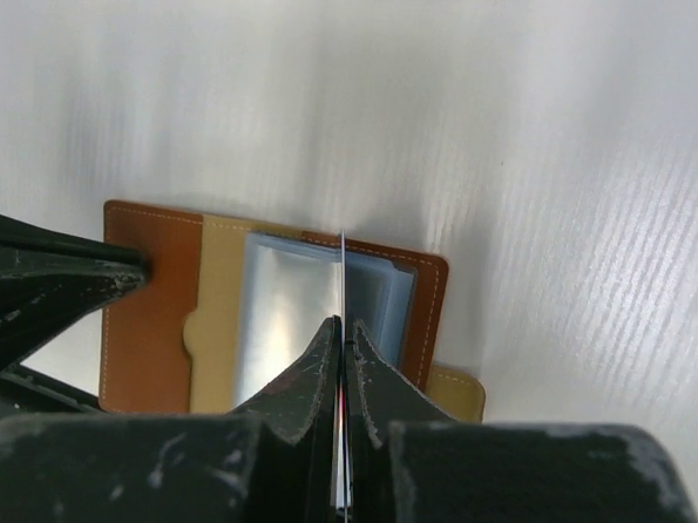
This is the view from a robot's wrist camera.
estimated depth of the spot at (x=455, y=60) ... 152 mm
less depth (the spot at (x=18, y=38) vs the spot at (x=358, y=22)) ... the spot at (x=358, y=22)
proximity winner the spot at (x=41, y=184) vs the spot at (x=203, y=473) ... the spot at (x=203, y=473)
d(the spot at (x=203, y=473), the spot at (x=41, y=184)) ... 248 mm
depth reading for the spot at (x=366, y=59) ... 163 mm
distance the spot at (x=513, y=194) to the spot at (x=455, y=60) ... 49 mm
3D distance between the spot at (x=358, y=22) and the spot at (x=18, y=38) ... 171 mm
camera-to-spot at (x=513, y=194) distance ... 152 mm
